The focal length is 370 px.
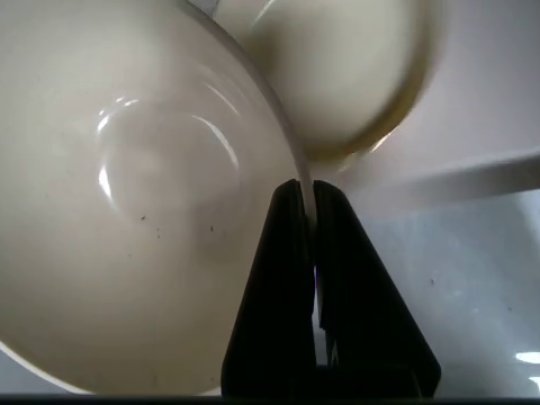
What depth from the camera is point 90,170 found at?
203 millimetres

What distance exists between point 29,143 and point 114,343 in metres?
0.110

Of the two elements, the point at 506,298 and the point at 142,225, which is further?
the point at 506,298

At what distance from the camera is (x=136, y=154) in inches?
7.87

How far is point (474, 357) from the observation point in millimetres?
551

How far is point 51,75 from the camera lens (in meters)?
0.175

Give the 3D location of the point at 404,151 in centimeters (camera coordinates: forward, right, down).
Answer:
(23.9, 8.9, -3.4)

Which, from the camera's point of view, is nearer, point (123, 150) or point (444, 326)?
point (123, 150)

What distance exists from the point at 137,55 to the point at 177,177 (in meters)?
0.062

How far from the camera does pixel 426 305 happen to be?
0.580 meters

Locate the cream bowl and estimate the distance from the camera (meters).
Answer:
(115,192), 0.206 meters

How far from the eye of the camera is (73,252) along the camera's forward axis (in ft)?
0.663

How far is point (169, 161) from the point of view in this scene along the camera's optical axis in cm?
19.7

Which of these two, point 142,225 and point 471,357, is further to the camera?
point 471,357

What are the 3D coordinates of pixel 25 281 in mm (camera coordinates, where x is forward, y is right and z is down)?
(189, -124, 40)

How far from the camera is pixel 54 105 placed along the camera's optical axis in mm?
184

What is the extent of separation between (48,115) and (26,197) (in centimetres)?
4.5

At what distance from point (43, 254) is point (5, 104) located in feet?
0.253
